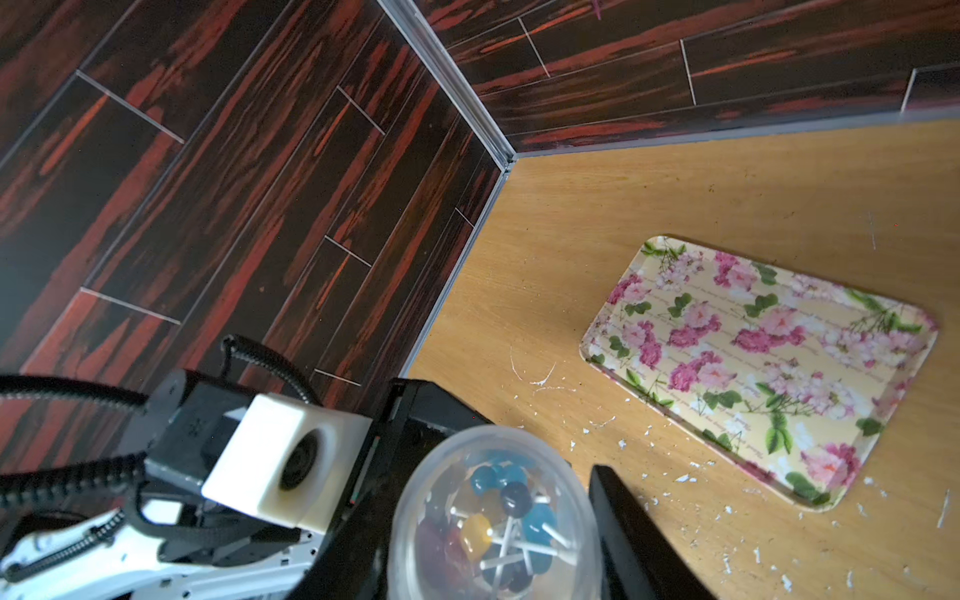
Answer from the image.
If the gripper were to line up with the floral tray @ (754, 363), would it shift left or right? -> right
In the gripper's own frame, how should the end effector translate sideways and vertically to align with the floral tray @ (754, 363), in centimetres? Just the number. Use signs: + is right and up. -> 30.4, -14.7
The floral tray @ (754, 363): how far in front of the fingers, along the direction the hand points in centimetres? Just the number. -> 25.2
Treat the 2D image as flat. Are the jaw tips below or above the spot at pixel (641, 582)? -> above
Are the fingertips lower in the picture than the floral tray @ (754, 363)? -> yes
